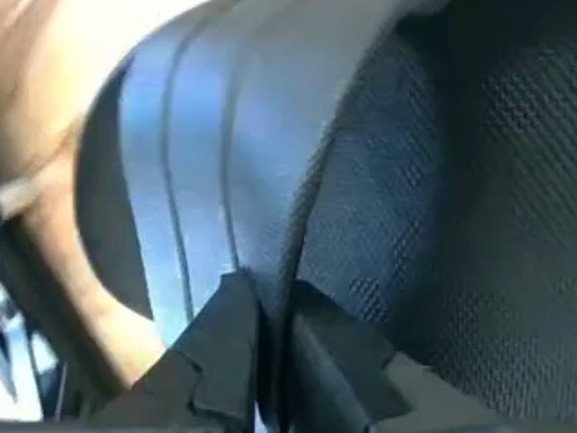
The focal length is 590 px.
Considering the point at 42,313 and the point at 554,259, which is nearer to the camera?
the point at 554,259

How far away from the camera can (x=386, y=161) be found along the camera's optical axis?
13.9 centimetres

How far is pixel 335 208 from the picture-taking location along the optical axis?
143 mm

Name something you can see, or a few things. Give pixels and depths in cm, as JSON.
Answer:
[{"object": "black slide", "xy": [510, 161], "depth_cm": 13.0}]

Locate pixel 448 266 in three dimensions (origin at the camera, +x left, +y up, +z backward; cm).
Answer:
(-3.6, -1.1, -14.1)

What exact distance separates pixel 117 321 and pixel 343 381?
204mm

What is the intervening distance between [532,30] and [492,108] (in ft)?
0.056

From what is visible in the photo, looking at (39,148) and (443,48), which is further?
(39,148)

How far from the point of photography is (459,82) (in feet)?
0.420

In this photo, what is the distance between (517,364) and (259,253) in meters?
0.075

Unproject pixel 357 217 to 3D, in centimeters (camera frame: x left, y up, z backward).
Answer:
(-1.6, 0.0, -14.4)

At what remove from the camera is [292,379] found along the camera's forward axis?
8.7cm

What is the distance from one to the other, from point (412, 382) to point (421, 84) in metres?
0.080

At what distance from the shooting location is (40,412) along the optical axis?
0.242 meters

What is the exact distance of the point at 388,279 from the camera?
0.478 ft

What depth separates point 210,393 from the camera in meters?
0.063

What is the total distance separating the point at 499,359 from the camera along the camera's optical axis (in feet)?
0.463
